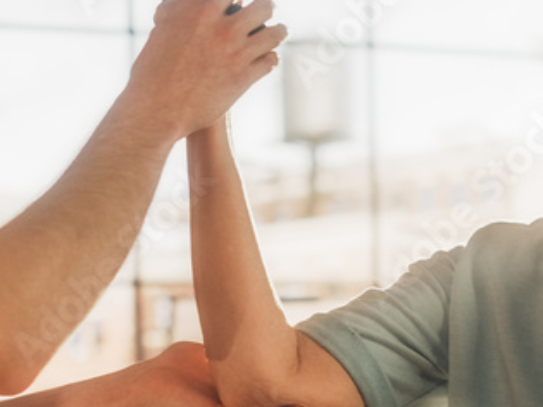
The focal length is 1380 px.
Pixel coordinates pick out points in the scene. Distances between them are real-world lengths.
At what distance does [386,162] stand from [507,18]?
86 centimetres

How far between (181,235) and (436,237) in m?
1.07

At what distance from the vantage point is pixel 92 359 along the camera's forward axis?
4.83m

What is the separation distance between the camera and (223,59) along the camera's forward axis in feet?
4.60

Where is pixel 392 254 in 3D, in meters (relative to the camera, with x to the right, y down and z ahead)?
(0.45, 0.19, 5.17)

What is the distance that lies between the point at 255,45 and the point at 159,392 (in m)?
0.52

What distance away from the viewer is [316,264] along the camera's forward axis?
17.0ft

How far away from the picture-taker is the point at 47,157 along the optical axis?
480 centimetres

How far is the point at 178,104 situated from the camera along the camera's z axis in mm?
1341

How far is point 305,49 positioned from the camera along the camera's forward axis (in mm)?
5051

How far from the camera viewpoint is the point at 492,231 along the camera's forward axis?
1.73 meters

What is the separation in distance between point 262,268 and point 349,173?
11.7 feet

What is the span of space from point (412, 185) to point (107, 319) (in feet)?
4.28

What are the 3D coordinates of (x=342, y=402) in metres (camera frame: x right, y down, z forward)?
(0.08, 0.23, 1.63)

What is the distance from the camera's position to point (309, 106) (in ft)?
16.8

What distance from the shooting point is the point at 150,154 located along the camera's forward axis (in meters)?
1.28

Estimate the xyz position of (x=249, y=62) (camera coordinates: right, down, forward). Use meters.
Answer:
(-0.02, -0.15, 1.44)

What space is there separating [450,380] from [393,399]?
0.23ft
